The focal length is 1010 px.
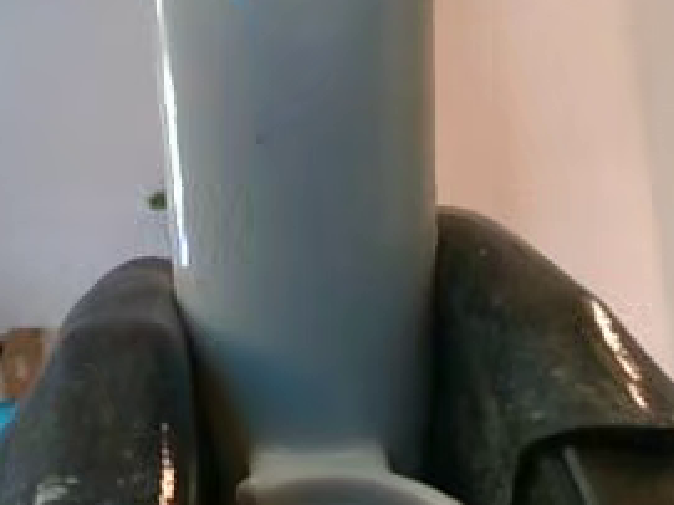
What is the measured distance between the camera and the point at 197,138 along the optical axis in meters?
0.073

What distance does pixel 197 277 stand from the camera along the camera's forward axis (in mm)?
75

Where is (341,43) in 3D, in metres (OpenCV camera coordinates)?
(0.000, -0.014, 0.070)

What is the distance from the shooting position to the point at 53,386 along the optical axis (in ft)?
0.215

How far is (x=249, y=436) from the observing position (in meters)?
0.075

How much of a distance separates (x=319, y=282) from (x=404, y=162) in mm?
10

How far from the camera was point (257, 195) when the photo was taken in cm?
7.2

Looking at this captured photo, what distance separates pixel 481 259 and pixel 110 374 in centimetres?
2.9

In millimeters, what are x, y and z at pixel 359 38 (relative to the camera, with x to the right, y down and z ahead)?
(1, -14, 70)

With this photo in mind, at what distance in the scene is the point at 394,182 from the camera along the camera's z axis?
0.073 metres

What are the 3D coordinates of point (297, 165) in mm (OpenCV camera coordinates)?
(-3, -6, 71)

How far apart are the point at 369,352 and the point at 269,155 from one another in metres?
0.016

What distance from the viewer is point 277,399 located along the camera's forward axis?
7.4 cm

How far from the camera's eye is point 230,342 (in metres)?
0.074

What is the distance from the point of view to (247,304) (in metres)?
0.073
